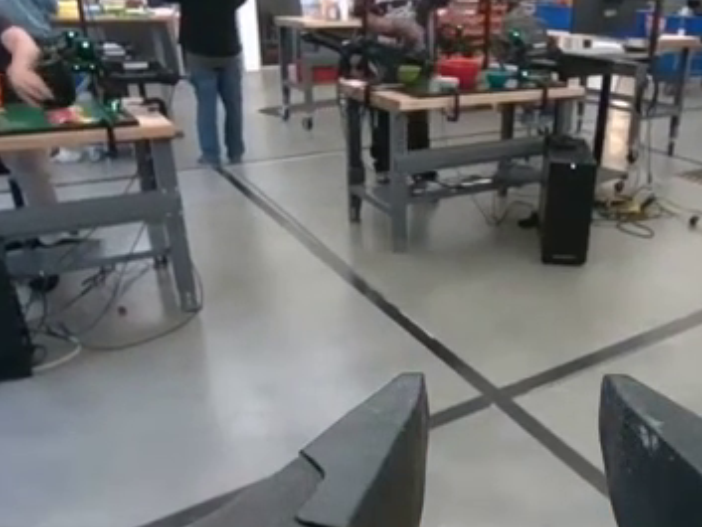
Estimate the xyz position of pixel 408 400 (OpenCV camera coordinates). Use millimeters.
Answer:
(8, 20, 91)

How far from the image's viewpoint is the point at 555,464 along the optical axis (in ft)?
6.476

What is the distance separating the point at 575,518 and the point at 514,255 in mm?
1989

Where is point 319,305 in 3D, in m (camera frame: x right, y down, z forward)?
(-0.140, 0.200, 3.121)

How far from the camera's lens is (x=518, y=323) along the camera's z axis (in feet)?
9.396

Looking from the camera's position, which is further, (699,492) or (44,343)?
(44,343)

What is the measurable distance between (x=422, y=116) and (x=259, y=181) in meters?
1.797

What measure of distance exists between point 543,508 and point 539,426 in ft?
1.316

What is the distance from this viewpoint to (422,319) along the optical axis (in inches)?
115.71

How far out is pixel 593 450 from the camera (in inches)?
79.49

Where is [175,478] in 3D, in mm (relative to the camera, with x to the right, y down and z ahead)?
(-532, 667, 2073)

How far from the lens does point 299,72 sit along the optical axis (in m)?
6.822

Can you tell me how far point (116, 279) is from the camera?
3410 millimetres

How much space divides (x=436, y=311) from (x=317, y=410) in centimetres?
89.7

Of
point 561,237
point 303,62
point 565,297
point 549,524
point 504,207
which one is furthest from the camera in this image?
point 303,62

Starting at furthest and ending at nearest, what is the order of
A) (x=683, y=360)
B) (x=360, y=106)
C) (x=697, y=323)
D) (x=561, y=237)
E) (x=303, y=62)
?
(x=303, y=62) > (x=360, y=106) > (x=561, y=237) > (x=697, y=323) > (x=683, y=360)

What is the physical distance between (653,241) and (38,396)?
320.4 centimetres

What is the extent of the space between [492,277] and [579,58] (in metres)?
1.676

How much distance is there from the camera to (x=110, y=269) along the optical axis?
3449 millimetres

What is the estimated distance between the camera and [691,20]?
5.314 metres

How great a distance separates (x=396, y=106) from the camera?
3370 millimetres

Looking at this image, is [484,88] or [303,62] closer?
[484,88]

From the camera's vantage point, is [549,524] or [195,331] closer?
[549,524]
